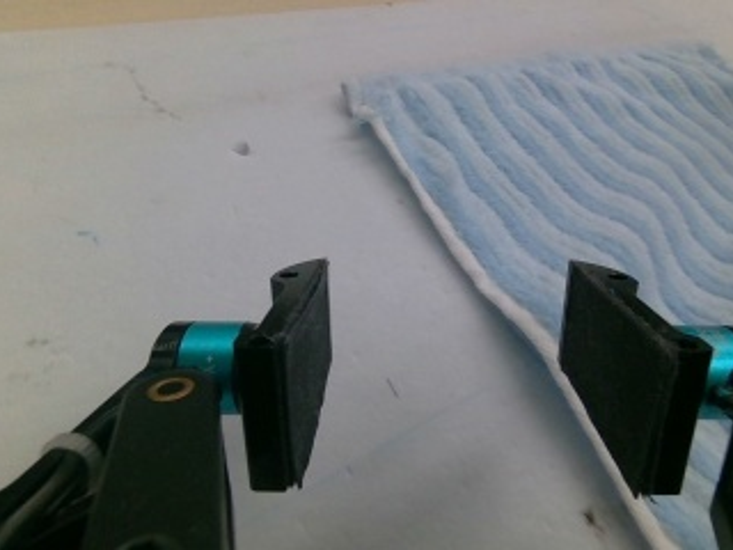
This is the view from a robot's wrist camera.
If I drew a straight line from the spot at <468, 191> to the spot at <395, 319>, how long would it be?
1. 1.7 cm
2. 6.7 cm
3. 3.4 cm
2. 6.7 cm

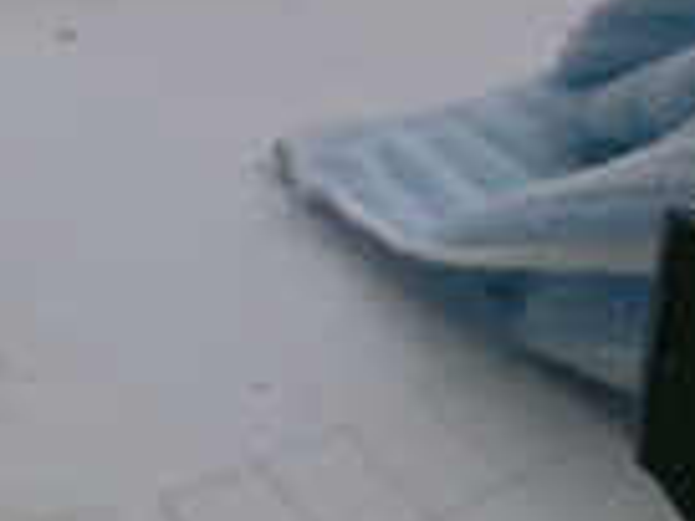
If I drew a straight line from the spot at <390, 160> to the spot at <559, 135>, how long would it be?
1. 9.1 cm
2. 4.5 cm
2. 4.5 cm

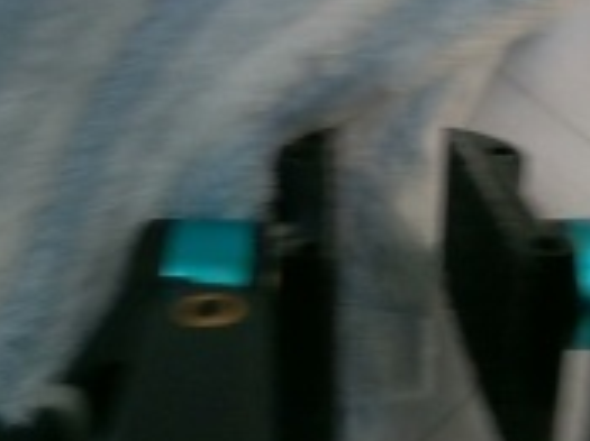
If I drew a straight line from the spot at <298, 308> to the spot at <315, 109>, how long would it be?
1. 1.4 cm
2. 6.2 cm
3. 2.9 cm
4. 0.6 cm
3. 2.9 cm

